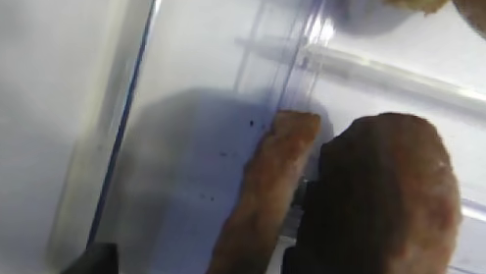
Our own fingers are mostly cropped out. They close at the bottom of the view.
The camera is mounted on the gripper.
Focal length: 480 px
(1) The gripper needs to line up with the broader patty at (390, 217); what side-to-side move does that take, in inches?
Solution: right: 1.7
